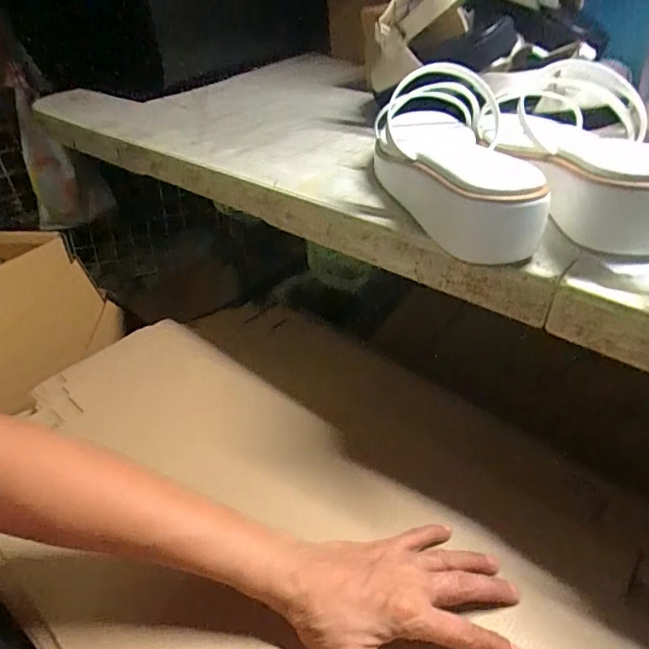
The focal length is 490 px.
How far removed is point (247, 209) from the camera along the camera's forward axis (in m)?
0.533

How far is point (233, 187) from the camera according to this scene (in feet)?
1.721

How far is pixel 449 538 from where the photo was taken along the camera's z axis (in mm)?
392

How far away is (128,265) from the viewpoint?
1433 mm

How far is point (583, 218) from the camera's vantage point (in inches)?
13.36

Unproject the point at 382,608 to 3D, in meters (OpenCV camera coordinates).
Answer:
(0.038, 0.184, 0.316)

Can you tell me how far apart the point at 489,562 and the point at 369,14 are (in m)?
0.871

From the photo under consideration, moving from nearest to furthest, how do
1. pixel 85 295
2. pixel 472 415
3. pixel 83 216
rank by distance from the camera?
pixel 85 295, pixel 472 415, pixel 83 216

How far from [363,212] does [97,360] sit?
1.182ft

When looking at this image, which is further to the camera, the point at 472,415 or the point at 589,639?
the point at 472,415

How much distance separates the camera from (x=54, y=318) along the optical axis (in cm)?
61.6

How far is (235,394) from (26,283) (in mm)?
301

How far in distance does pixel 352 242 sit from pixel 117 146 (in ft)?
1.311

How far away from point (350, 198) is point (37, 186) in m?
1.024

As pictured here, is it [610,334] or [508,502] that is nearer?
[610,334]

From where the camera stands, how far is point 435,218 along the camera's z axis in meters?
0.367

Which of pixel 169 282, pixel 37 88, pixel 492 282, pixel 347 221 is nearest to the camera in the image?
pixel 492 282

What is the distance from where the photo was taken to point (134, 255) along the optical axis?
141.7 cm

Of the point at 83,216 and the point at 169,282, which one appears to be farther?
the point at 169,282

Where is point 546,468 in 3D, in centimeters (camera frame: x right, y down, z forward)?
(34.4, 22.4, 75.5)

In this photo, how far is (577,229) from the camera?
0.347 metres

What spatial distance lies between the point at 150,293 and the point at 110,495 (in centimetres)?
131.2

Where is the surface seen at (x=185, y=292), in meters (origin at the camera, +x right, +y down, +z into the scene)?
(-0.443, -0.102, 1.549)
